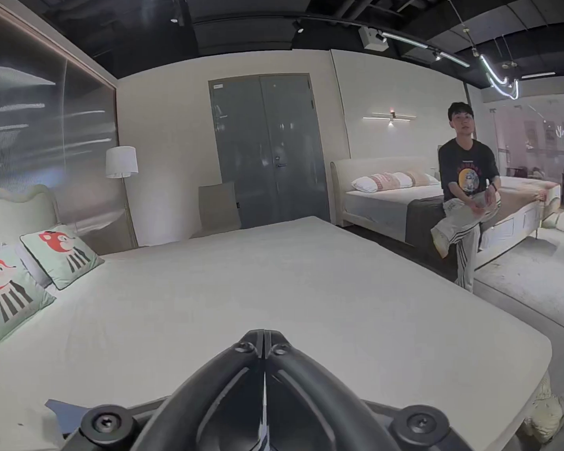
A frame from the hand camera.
Tell me the distance from the camera to the surface at 297,83. I need it in m.
Answer:
2.83 m
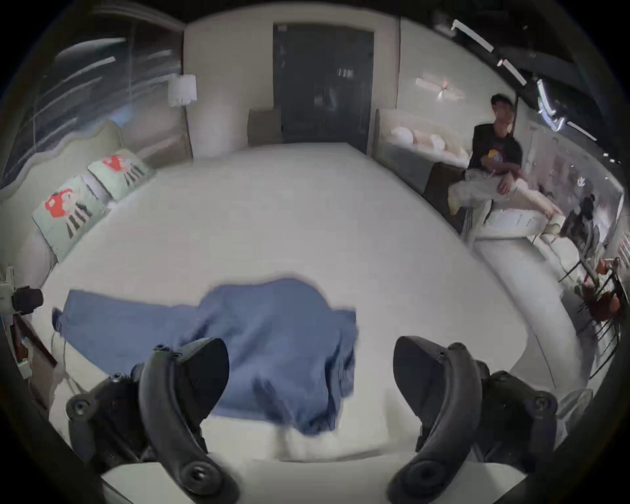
Tell me the distance from the camera to the surface at 195,139. I need it in m.
Answer:
2.13 m
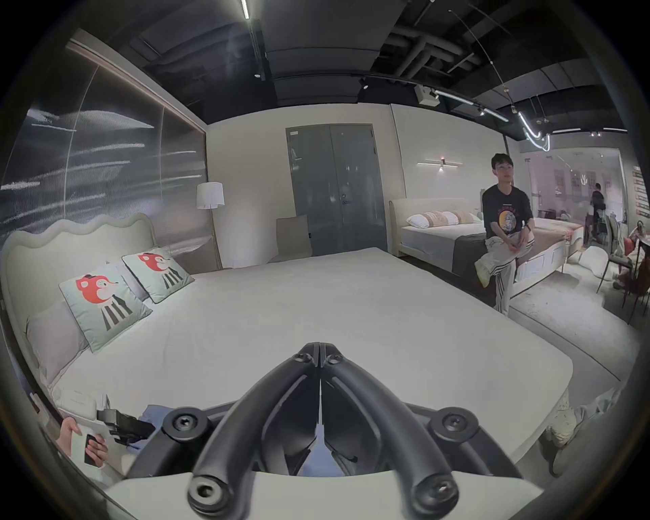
Tell me the distance from the camera to the surface at 407,183. I need it in m.
Answer:
2.95 m
